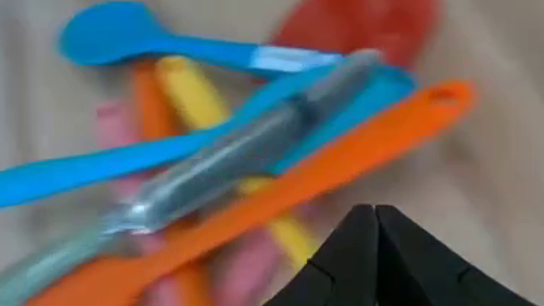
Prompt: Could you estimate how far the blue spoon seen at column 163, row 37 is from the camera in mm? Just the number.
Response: 239

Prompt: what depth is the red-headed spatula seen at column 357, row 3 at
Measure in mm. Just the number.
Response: 209

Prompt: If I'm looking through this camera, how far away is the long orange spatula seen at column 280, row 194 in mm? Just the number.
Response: 167

